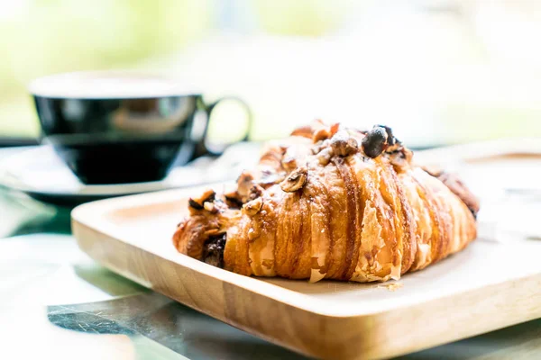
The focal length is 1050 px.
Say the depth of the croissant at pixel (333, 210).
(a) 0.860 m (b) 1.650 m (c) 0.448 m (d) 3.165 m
(c) 0.448 m
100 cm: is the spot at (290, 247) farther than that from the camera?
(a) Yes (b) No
(b) No
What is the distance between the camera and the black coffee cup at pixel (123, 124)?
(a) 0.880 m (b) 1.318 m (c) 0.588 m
(c) 0.588 m
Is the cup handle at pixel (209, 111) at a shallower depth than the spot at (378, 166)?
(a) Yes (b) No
(b) No
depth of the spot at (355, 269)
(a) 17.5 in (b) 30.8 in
(a) 17.5 in
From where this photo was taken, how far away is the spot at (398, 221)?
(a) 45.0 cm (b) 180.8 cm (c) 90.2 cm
(a) 45.0 cm
